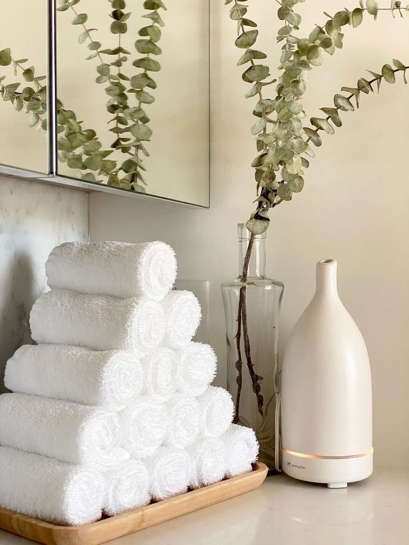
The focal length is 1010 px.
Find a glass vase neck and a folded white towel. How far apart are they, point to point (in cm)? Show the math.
Glass vase neck: at (254, 254), depth ≈ 112.6 cm
Folded white towel: at (75, 374), depth ≈ 93.4 cm
Gap across the image ≈ 20.9 cm
Depth gap = 112.6 - 93.4 = 19.2 cm
Total distance = sqrt(gap across the image^2 + depth gap^2) = sqrt(20.9^2 + 19.2^2) = 28.4 cm
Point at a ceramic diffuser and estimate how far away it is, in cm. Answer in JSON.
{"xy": [326, 393], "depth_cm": 103.1}
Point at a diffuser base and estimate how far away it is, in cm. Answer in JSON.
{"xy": [328, 468], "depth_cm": 103.4}
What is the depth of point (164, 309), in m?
0.982
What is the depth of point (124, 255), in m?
0.971
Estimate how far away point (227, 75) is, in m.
1.200
